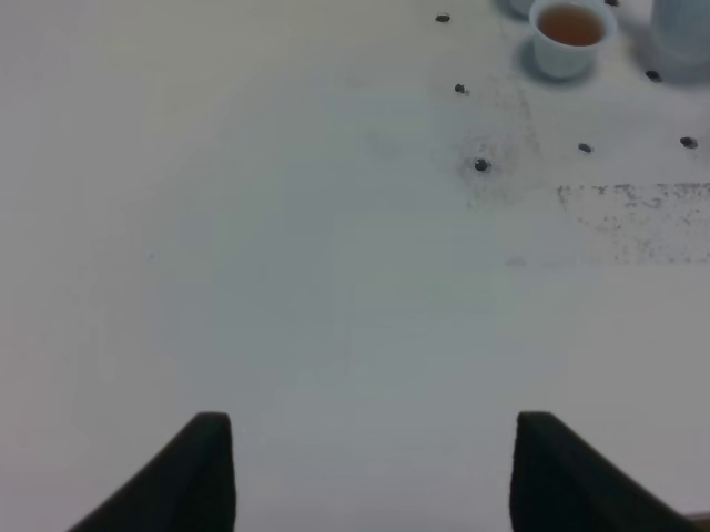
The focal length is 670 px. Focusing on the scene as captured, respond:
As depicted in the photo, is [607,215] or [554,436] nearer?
[554,436]

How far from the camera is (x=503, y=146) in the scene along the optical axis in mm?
391

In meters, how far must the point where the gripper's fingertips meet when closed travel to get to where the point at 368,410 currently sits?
0.171

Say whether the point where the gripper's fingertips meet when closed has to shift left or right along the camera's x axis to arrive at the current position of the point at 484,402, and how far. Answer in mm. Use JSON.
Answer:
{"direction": "right", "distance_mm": 51}

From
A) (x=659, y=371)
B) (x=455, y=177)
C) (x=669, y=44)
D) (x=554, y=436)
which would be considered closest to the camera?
(x=554, y=436)

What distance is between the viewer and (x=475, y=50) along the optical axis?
44.2 centimetres

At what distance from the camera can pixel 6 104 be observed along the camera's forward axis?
39.7 centimetres

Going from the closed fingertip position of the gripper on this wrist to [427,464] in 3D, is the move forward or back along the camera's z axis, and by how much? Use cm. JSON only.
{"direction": "forward", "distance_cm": 15.5}

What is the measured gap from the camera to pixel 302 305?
1.059ft

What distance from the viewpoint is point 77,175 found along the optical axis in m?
0.366

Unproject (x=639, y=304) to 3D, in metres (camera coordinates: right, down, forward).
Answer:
(0.135, 0.017, 0.330)

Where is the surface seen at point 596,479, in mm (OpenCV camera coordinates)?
(32, 28, 92)

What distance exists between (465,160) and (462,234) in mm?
55

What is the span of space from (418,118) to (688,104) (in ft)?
0.550

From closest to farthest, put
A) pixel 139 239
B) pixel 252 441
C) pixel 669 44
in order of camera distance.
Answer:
1. pixel 252 441
2. pixel 139 239
3. pixel 669 44

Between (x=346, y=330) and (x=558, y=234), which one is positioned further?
(x=558, y=234)

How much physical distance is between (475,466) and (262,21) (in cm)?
32.2

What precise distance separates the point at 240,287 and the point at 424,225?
0.101m

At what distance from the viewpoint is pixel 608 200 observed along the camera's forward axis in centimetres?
36.9

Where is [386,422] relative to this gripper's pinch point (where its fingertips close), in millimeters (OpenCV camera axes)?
(7, 35, 165)

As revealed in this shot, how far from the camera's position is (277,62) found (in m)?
0.429

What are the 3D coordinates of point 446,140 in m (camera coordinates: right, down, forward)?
(0.050, -0.076, 0.392)

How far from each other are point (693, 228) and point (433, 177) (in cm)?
14.0

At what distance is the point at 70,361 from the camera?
11.86 inches

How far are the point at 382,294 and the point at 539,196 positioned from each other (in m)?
0.109

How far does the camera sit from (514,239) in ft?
1.149

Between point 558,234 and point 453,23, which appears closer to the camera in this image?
point 558,234
